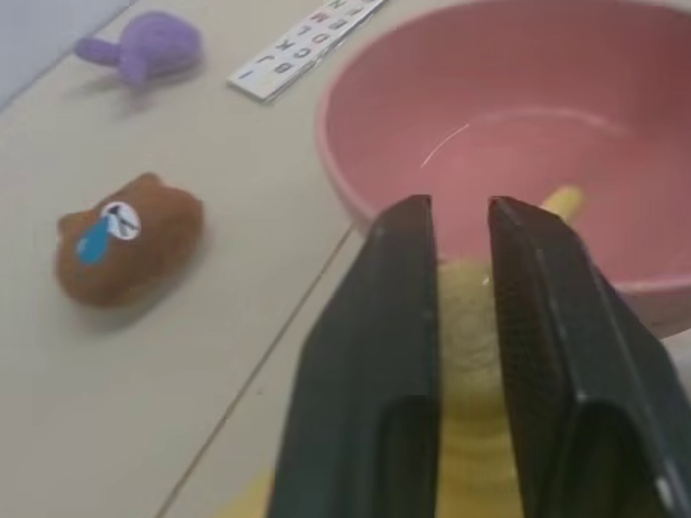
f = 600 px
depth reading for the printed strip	21.4 in
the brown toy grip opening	2.6 in
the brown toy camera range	14.5 in
